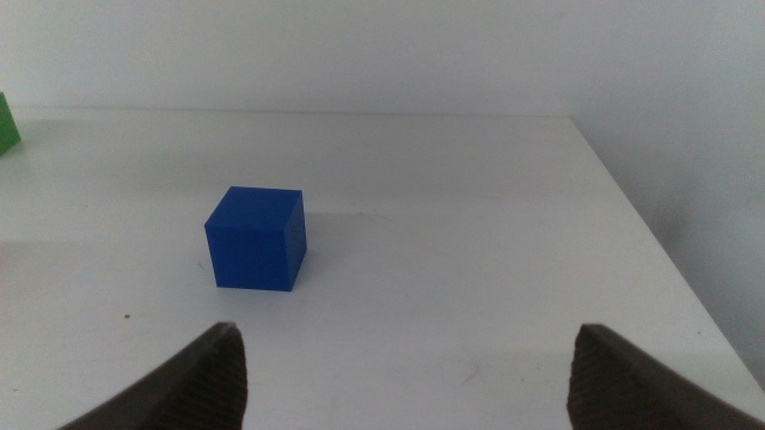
**Which way should I jog the tool to line it up with the blue cube, left or right? Use a full sentence.**
Compared with the jaws, the blue cube is off to the left.

**remaining end effector advance to the blue cube? I need it in millimetres. Use a full sentence.**
Moving straight along its axis, the tool tip reaches the level of the blue cube after 211mm.

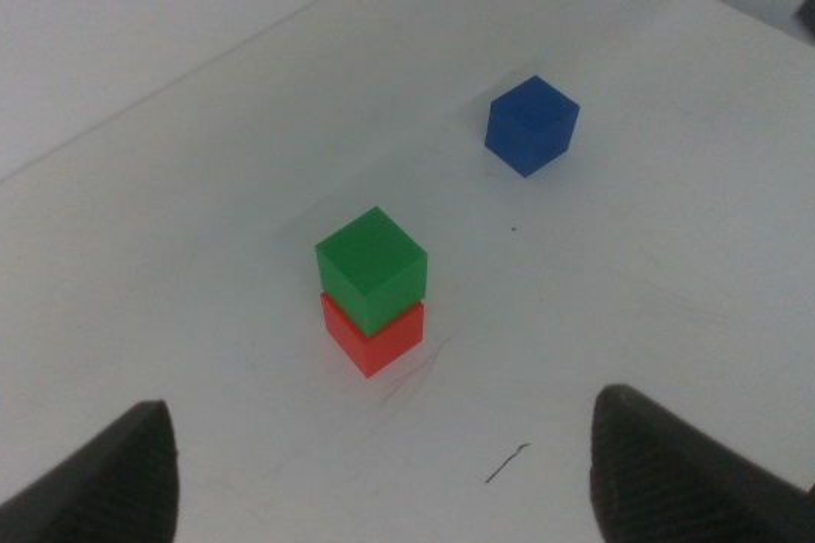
**Which way should I jog the tool to line it up with the thin dark scratch near (512, 456), left or right? Use a full sentence.**
Compared with the jaws, the thin dark scratch near (512, 456) is off to the right.

**remaining end effector advance to the thin dark scratch near (512, 456)? I need it in millimetres. Use a full sentence.**
Moving straight along its axis, the tool tip reaches the level of the thin dark scratch near (512, 456) after 270mm.

